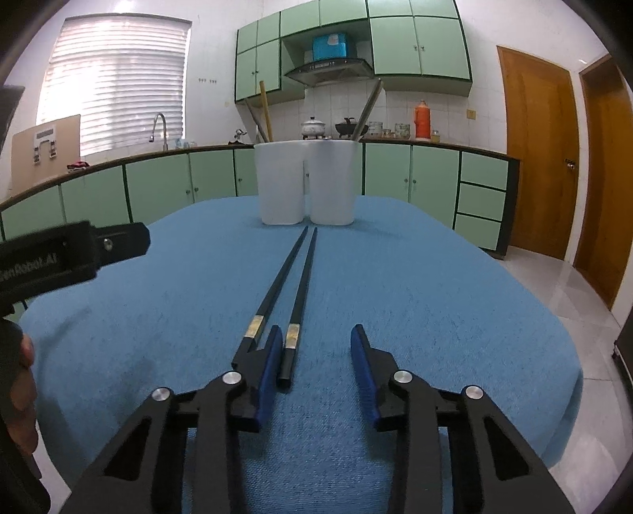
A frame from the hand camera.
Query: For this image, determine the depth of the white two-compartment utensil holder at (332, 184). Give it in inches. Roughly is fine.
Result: Around 13 in
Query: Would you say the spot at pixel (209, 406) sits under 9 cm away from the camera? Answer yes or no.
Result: Yes
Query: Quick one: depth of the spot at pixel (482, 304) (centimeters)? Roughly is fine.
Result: Around 16 cm
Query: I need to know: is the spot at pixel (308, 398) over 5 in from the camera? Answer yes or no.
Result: No
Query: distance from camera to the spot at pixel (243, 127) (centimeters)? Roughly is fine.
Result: Around 236 cm
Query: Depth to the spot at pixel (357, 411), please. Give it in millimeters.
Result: Around 92 mm
